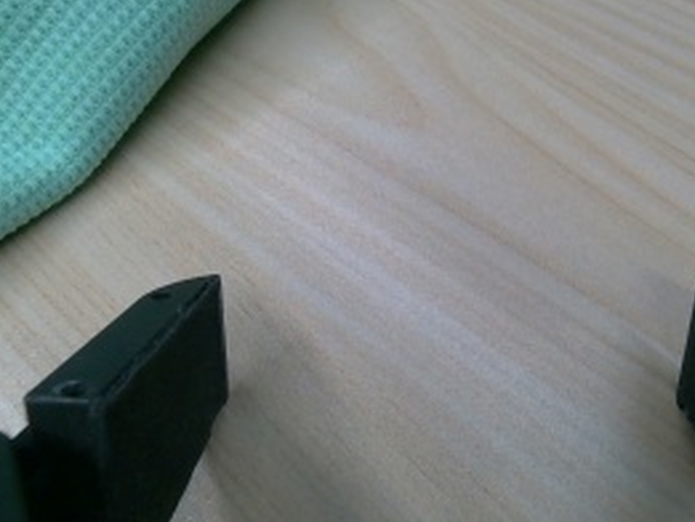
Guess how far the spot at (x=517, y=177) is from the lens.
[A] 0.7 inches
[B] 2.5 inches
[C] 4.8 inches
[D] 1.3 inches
C

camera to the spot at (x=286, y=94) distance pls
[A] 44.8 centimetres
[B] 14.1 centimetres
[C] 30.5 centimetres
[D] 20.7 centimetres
B

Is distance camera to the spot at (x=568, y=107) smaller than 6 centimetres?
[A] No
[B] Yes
A

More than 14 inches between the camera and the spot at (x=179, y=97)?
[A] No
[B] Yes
A

